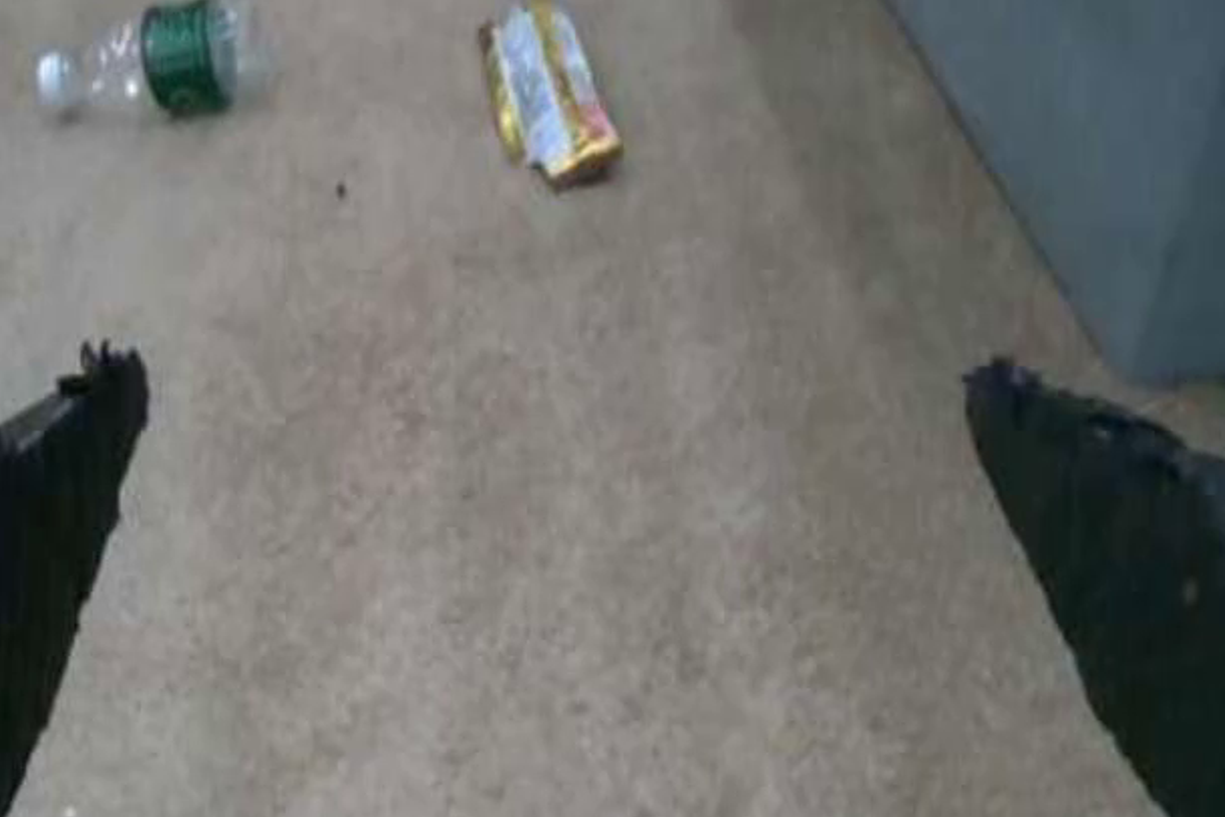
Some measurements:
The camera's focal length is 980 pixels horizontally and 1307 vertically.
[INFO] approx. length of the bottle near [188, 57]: 18.0 centimeters
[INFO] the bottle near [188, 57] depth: 74.1 centimeters
